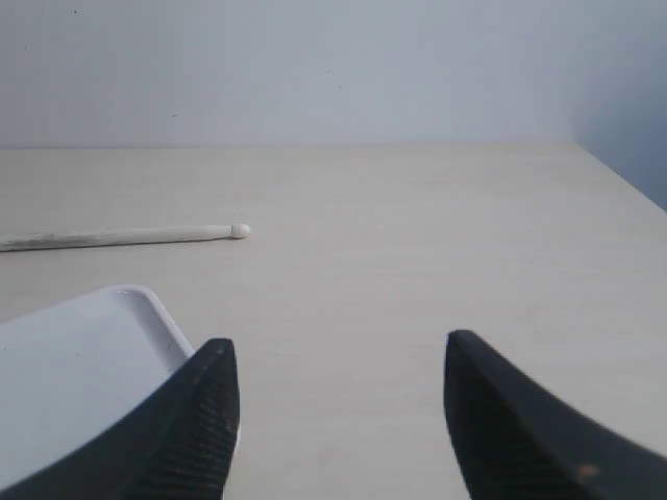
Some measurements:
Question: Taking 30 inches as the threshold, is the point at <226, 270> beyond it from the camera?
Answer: no

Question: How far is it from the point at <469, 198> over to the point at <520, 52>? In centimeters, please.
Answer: ~21.0 centimeters

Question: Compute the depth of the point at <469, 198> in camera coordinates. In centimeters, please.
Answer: ~57.7 centimeters

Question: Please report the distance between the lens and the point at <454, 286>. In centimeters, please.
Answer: ~43.9 centimeters

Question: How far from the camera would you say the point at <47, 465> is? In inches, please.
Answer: ~11.4 inches

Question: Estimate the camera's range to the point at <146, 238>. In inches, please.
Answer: ~19.1 inches

